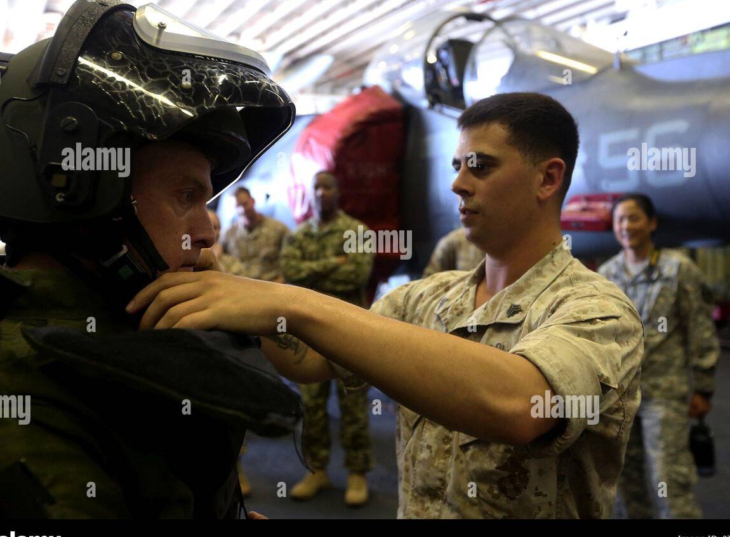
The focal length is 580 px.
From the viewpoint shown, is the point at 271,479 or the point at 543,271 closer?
the point at 543,271

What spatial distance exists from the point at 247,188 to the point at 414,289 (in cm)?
364

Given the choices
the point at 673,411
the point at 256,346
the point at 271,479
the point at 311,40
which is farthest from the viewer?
the point at 311,40

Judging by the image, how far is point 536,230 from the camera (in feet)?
4.35

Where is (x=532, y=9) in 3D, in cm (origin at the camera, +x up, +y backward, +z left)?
(292, -653, -188)

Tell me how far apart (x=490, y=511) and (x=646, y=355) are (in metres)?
1.94

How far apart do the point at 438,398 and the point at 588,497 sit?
0.55 meters

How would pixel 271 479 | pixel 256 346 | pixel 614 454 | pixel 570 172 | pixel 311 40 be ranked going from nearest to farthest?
pixel 256 346 → pixel 614 454 → pixel 570 172 → pixel 271 479 → pixel 311 40

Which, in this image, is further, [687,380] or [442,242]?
[442,242]

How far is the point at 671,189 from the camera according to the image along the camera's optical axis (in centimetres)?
261

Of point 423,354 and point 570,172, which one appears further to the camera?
point 570,172

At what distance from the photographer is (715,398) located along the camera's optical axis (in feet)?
17.3

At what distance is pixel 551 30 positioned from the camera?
10.8 feet

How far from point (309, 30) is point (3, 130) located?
23.1 feet

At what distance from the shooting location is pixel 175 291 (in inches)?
30.2

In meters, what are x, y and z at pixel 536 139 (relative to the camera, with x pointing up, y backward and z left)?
(0.29, -1.29, -0.38)

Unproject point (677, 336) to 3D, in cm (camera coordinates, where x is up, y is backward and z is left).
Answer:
(-32, -276, -150)

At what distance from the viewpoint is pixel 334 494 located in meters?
3.27

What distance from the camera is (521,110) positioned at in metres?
1.27

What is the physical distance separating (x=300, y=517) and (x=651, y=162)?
237 cm

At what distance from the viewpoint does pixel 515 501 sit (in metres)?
1.12

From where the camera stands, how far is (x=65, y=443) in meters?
0.68

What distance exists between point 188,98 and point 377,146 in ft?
10.7
